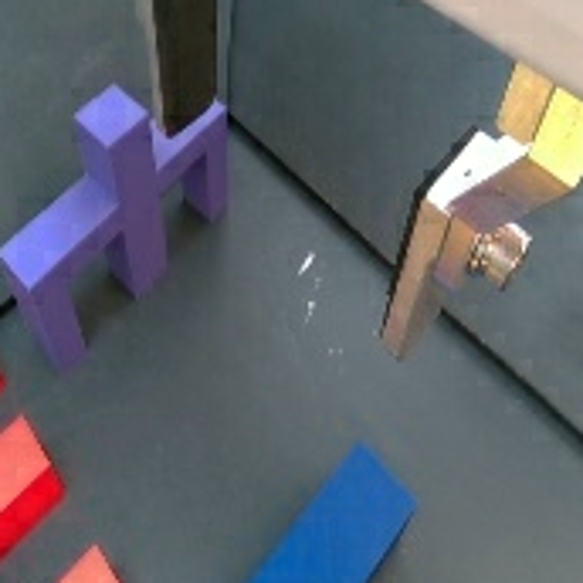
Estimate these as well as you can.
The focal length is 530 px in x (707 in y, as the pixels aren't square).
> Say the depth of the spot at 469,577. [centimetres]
28.4 centimetres
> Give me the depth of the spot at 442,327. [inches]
14.2 inches
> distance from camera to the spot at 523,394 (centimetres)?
34.0 centimetres
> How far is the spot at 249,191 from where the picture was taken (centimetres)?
41.0 centimetres
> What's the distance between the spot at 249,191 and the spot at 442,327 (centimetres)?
16.1 centimetres
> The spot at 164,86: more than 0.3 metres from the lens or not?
no
